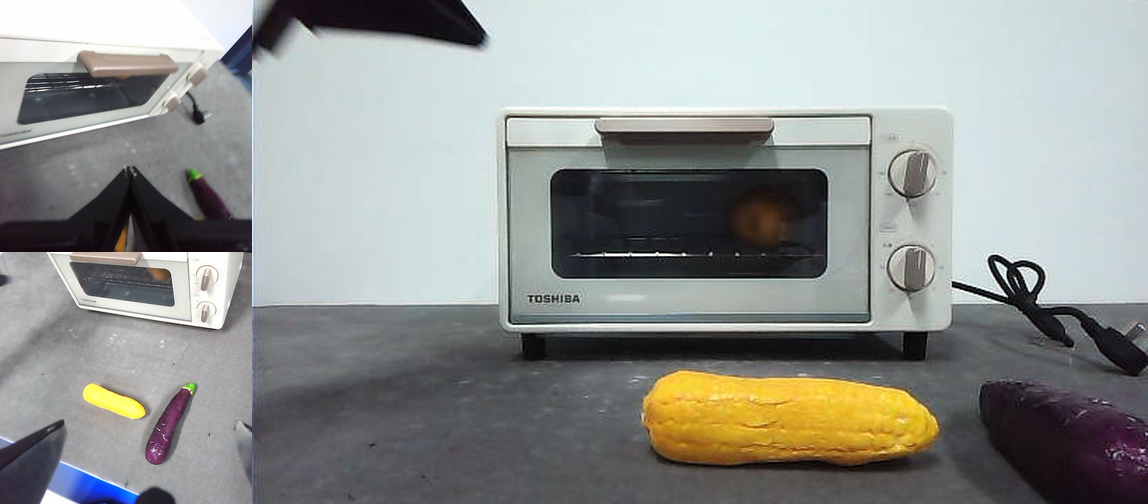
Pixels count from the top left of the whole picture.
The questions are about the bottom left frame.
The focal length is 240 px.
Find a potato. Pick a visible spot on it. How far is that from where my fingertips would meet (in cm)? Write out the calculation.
Where the fingertips would meet: at (150, 425), depth ~ 13.4 cm
Potato: at (158, 274), depth ~ 43.4 cm
Forward = object depth - fingertip depth = 43.4 - 13.4 = 30.0 cm
Right of the fingertips ~ 1.4 cm
Down from the fingertips ~ -21.5 cm
Straight-line distance = sqrt(forward**2 + right**2 + down**2) = sqrt(30.0**2 + 1.4**2 + (-21.5)**2) = 36.9 cm
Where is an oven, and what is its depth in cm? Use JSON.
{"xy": [221, 274], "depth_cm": 38.7}
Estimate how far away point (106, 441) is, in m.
0.44
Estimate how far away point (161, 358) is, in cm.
51.5
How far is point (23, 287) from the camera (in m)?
0.73
